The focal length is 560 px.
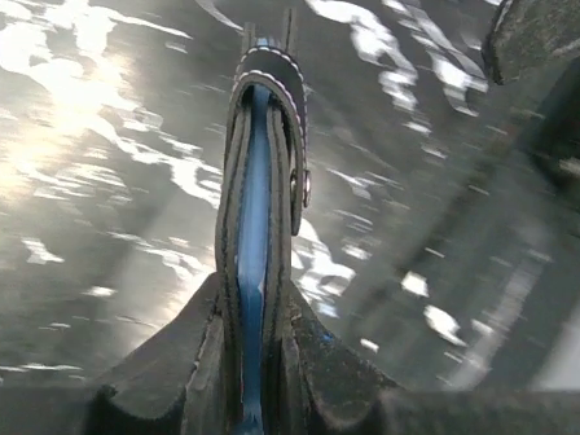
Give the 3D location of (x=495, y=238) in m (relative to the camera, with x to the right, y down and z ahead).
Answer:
(0.131, 0.014, 0.366)

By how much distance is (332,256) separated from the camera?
0.318 m

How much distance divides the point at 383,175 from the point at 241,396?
23.8cm

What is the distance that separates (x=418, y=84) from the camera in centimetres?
35.1

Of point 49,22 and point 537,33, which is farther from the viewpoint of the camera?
point 49,22

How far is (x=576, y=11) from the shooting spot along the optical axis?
12.8 centimetres

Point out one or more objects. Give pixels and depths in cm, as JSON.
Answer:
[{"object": "card holder", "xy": [259, 163], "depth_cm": 12.6}]

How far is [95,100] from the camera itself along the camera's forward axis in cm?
27.6

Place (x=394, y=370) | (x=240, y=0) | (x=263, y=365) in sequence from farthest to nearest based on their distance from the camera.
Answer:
(x=394, y=370) → (x=240, y=0) → (x=263, y=365)

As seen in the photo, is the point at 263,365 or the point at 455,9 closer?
the point at 263,365

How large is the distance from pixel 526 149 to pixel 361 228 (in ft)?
0.447

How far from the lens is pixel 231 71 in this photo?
0.305 meters

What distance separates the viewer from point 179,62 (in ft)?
0.965

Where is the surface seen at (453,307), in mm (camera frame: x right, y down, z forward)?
(100, 55, 349)

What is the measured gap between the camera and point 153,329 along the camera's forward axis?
27.8 cm

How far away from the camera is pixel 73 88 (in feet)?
0.895

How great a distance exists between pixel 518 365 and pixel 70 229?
28.2 cm

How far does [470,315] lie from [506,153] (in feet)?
0.357
